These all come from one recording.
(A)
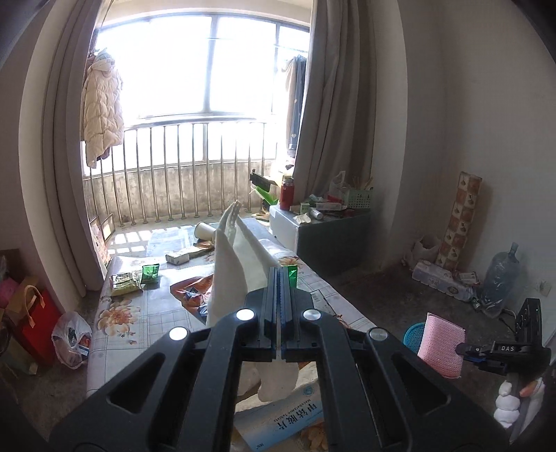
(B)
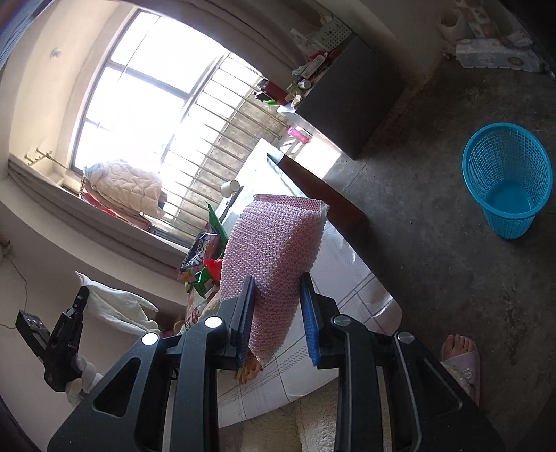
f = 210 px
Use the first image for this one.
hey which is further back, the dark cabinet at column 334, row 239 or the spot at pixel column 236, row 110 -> The spot at pixel column 236, row 110 is the more distant one.
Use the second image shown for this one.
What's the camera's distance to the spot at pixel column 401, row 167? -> Maybe 74.7 cm.
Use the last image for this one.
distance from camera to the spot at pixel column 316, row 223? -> Estimated at 11.7 cm.
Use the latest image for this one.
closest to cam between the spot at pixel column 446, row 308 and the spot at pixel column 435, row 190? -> The spot at pixel column 446, row 308, by the look of it.
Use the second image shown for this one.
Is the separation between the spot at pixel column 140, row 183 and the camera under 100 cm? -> No.
